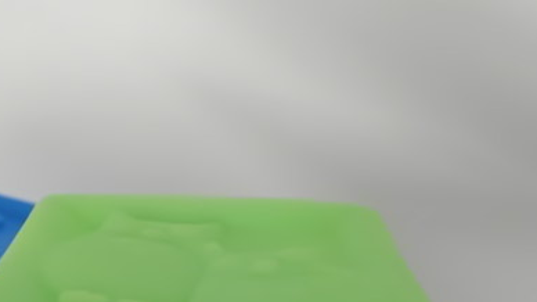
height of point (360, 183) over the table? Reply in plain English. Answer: Point (360, 183) is 0.0 centimetres above the table.
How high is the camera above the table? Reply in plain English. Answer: The lens's height over the table is 23.3 centimetres.
